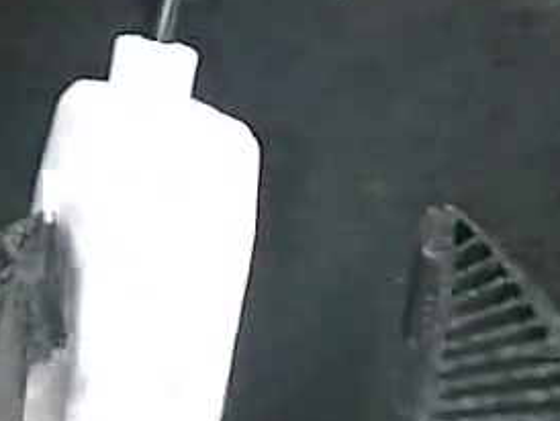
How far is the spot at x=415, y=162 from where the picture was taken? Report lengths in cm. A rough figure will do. 14
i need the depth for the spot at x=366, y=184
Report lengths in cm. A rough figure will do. 14
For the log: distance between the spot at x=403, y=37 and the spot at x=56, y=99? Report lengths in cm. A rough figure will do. 5
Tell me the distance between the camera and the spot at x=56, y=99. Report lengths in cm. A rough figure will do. 13
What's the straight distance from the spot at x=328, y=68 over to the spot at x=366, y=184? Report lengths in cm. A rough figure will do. 2
